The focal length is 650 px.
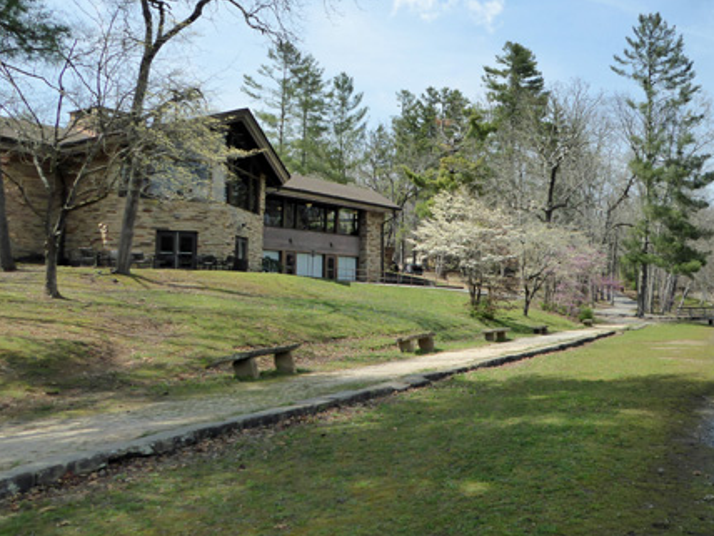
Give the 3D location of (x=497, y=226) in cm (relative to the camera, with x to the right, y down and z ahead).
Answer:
(712, -210, 3200)

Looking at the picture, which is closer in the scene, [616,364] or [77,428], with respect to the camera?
[77,428]

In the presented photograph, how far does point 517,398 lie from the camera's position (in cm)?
966

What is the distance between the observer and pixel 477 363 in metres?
14.2

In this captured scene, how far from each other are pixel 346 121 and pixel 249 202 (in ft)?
115

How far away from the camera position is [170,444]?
23.5 ft

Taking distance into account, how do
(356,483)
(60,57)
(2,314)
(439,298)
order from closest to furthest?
1. (356,483)
2. (60,57)
3. (2,314)
4. (439,298)

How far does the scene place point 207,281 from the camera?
24.5 meters

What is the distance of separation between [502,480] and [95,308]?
1357 cm

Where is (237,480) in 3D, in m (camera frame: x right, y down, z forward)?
(-1.02, 1.84, 5.88)

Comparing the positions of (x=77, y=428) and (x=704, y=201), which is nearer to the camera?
(x=77, y=428)

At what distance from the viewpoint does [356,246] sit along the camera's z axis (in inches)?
1571

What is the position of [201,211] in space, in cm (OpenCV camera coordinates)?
(-659, -247, 2884)

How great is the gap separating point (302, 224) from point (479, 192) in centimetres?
1551

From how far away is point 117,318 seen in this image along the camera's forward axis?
16.0 m

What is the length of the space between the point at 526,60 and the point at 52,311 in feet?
160

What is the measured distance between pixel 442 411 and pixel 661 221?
40.6m

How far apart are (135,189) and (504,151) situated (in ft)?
113

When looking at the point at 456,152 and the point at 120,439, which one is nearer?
the point at 120,439

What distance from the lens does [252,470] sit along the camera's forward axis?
621cm

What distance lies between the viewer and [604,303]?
2278 inches

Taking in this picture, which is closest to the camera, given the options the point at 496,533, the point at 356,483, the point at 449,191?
the point at 496,533

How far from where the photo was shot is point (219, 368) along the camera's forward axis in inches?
521
